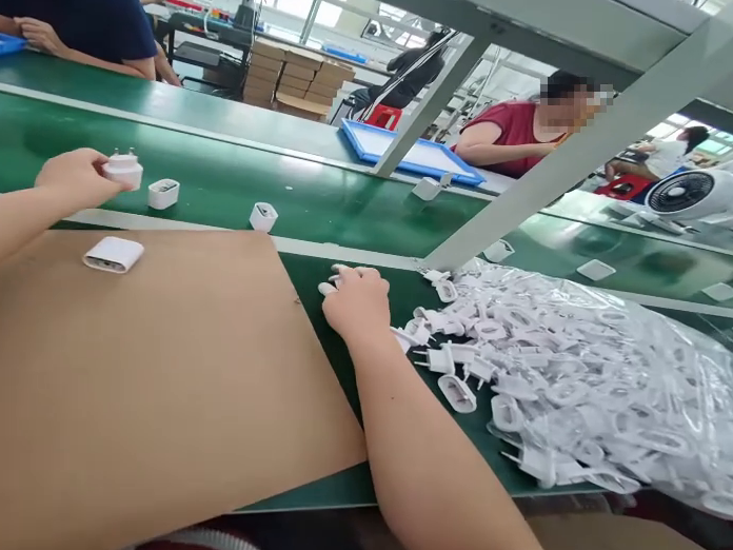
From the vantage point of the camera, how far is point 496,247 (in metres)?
0.760

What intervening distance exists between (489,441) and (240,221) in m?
0.491

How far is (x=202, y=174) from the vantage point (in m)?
0.573

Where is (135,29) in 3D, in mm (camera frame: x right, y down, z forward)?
(-687, -987, 770)

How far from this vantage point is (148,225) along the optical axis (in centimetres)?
38.8

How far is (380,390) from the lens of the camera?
1.087 ft

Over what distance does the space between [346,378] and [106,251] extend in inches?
12.73

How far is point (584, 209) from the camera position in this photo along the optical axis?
5.292 feet

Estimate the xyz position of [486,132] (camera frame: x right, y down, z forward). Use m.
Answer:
(0.460, -0.743, 1.349)

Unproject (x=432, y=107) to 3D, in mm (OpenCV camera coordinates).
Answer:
(152, -513, 759)

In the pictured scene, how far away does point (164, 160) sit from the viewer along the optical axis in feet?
1.887

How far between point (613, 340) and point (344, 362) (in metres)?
0.390

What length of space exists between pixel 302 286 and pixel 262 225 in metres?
0.154

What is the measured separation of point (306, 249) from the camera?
1.683ft

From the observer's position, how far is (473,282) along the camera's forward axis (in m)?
0.607

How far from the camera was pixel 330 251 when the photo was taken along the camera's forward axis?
1.765 ft

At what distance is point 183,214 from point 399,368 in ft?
1.374

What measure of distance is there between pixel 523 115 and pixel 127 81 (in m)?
1.363
